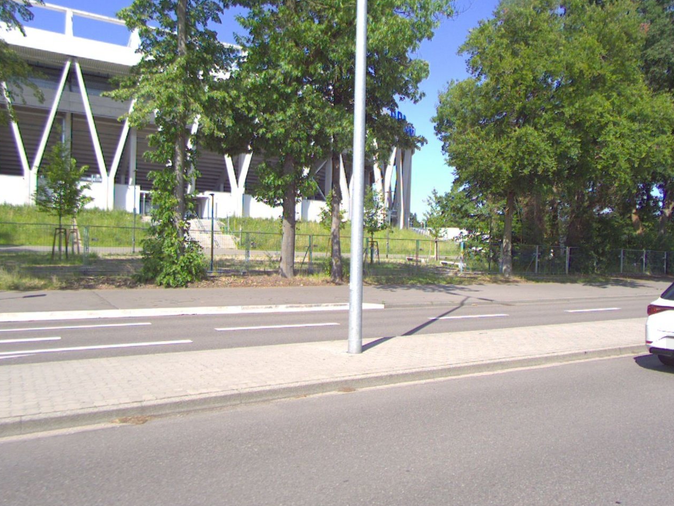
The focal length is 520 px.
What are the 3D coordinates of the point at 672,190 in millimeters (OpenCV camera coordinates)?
(31017, -5604, 50031)

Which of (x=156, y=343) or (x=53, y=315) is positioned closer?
(x=156, y=343)

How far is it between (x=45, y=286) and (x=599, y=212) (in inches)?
1532

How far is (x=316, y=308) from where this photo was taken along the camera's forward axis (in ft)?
49.7

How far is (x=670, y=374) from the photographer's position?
276 inches

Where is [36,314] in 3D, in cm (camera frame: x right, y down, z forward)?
(-691, 136, 1169)

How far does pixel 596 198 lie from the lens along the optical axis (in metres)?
38.0

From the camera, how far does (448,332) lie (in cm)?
976

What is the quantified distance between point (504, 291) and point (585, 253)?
21.0m

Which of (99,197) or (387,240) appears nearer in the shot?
(99,197)

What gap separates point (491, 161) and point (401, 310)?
47.1ft

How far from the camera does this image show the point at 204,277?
19723 mm

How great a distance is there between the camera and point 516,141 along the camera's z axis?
2419cm

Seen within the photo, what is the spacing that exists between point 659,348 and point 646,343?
185 millimetres

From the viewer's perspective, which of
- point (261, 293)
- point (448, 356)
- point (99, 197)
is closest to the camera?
point (448, 356)

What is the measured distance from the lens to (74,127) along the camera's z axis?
6812 centimetres

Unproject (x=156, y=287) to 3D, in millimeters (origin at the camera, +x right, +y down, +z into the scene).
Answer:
(-6023, 1111, 17126)

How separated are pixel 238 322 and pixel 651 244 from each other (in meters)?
45.0

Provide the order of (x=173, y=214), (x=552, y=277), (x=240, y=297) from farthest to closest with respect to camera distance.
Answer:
1. (x=552, y=277)
2. (x=173, y=214)
3. (x=240, y=297)

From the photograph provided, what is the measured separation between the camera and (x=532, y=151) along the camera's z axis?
79.8ft

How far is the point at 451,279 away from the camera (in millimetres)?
26171

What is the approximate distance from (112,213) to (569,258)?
147 ft
